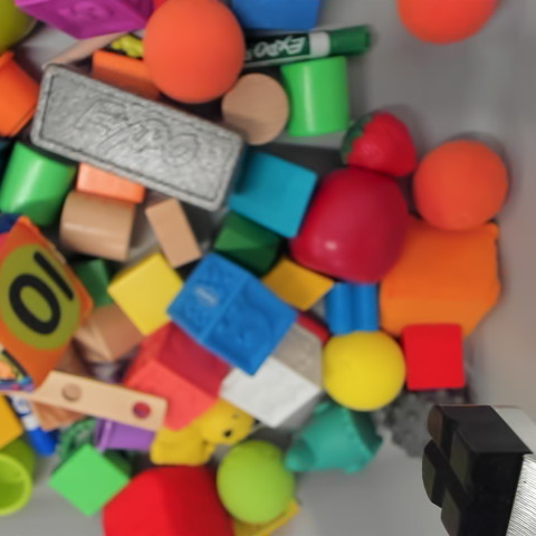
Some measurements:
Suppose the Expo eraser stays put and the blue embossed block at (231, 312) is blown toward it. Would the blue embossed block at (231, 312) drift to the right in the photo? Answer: no
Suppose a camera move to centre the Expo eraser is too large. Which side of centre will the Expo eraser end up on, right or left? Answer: right
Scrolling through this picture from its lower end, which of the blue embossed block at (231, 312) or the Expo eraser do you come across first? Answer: the blue embossed block
